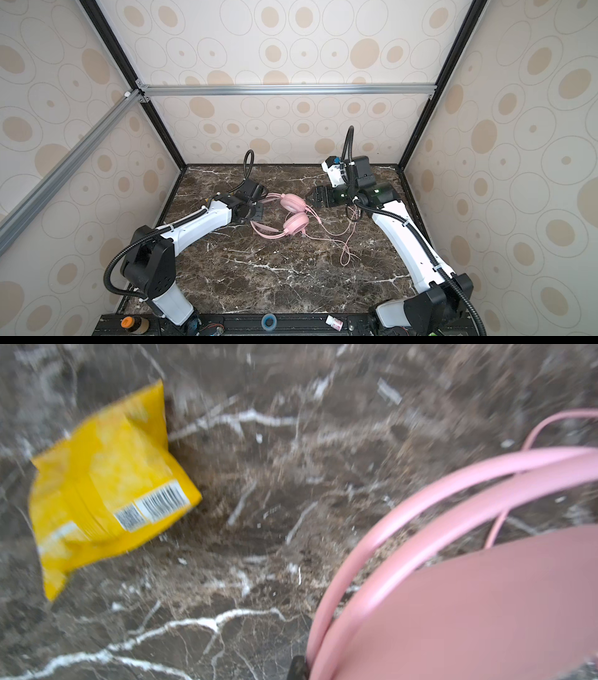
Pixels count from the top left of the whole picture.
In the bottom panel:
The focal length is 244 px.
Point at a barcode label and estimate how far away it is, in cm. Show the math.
Position in the image: (161, 501)
Edges: (120, 524), (183, 491)
Apparent size = √((183 - 120)² + (524 - 491)²) = 71 px
Real size ≈ 4.7 cm
Depth = focal length · real size / apparent size = 244 · 4.7 / 71 = 16.2 cm
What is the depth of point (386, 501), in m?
0.202
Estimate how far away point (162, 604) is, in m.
0.210
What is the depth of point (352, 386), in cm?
21.4
